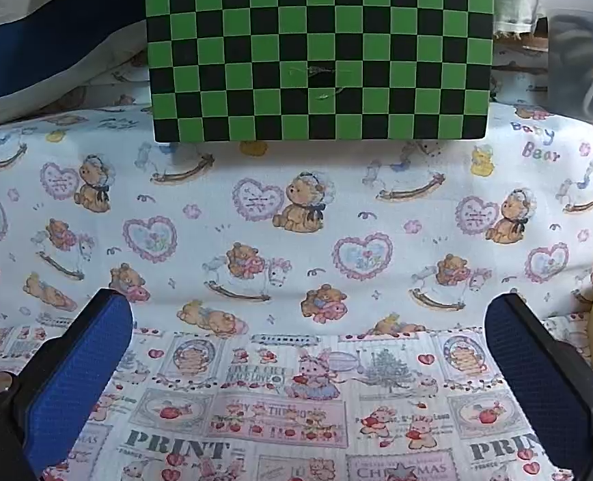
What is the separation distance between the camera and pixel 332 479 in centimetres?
17.8

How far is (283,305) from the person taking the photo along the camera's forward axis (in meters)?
0.273

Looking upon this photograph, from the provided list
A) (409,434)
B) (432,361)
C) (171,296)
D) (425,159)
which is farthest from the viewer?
(171,296)

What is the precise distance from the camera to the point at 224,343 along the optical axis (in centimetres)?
27.3

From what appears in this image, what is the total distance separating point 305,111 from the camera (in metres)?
0.196

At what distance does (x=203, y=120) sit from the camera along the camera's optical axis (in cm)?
19.9

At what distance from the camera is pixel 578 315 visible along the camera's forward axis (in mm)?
271

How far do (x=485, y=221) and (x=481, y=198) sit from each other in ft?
0.053

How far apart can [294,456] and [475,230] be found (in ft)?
0.552

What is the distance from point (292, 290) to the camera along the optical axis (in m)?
0.268

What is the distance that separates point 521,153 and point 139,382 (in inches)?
10.59

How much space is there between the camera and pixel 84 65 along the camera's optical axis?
0.915 feet

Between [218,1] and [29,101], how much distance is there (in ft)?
0.663

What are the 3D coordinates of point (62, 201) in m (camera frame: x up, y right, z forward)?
(0.020, -0.154, 0.245)

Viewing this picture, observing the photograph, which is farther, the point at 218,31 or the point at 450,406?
the point at 450,406

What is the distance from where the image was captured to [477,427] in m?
0.200

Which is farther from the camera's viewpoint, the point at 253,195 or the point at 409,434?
the point at 253,195

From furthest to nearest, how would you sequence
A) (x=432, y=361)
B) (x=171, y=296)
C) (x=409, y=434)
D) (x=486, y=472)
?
(x=171, y=296) → (x=432, y=361) → (x=409, y=434) → (x=486, y=472)

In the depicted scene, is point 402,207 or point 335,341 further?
point 335,341

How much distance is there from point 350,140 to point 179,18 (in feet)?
0.363

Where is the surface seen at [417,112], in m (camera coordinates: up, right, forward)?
(0.062, 0.060, 0.194)

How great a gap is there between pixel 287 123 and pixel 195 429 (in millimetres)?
166

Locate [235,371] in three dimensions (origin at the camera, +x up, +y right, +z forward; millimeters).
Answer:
(-81, -37, 247)
